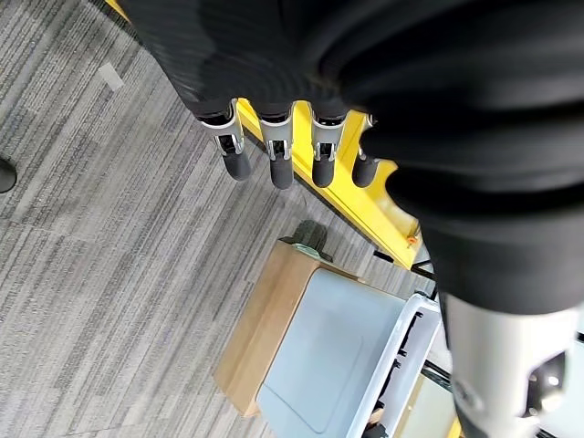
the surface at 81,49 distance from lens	0.458 meters
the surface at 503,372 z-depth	0.064 meters
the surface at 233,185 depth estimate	0.690 meters
